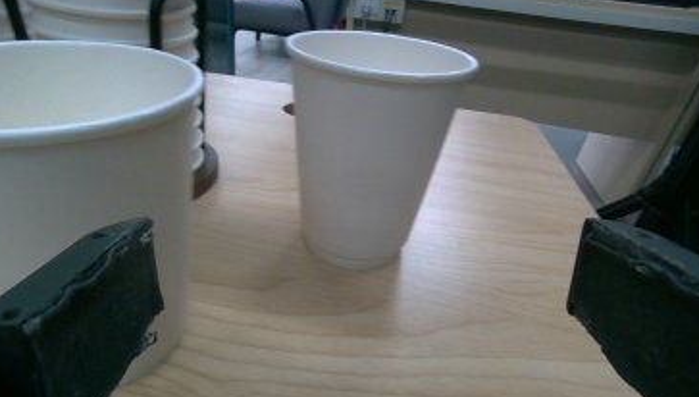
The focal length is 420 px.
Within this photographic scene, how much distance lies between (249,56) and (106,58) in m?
3.398

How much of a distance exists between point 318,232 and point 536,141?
30.9 centimetres

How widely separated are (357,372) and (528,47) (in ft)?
5.164

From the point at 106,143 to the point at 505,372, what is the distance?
0.175 meters

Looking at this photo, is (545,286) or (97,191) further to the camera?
(545,286)

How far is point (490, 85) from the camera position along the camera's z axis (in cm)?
157.0

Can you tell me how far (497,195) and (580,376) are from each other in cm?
16.2

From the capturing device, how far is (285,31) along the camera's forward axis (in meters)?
3.221

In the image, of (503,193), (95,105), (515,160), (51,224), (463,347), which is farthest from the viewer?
(515,160)

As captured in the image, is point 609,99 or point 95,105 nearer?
point 95,105

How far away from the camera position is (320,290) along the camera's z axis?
211 millimetres

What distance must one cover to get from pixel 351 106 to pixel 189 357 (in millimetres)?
122

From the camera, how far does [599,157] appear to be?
1990mm

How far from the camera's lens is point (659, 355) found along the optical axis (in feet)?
0.231

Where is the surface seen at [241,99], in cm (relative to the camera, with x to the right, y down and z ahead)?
(-11.8, -10.8, 45.4)

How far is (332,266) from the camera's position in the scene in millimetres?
228

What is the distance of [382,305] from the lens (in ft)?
0.682

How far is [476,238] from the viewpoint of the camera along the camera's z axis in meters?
0.271

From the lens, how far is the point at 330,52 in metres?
0.226

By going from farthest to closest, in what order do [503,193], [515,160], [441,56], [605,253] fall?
1. [515,160]
2. [503,193]
3. [441,56]
4. [605,253]

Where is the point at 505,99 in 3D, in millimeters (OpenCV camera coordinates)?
(574, -366, 1583)

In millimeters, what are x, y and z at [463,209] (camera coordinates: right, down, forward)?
(80, 8, 302)

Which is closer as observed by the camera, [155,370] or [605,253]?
[605,253]
